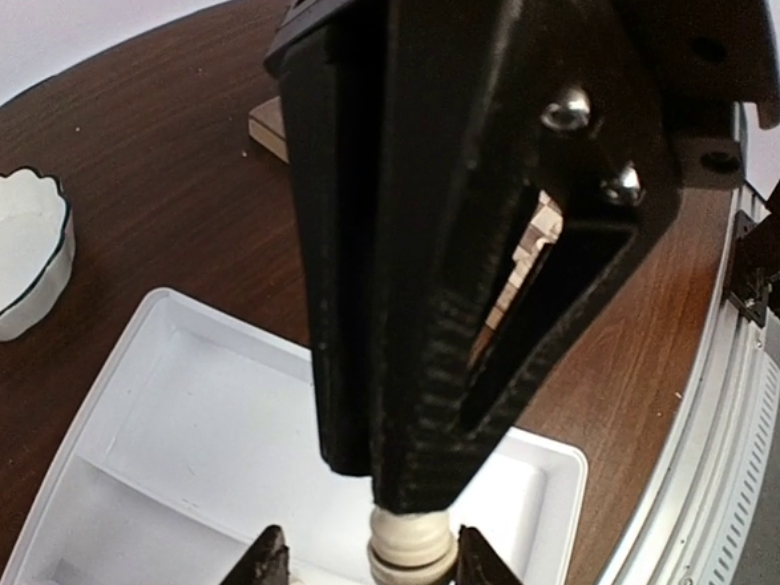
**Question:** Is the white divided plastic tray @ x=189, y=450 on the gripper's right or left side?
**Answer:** left

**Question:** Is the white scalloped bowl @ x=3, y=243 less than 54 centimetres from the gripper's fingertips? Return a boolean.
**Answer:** True

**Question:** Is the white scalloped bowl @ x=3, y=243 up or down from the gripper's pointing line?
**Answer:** up

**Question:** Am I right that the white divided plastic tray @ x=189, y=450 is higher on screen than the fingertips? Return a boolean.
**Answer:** True

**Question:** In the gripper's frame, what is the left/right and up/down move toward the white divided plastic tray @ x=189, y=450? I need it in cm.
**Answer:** left by 10.4, then down by 7.9

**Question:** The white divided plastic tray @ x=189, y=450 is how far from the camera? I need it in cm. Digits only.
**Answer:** 23.4

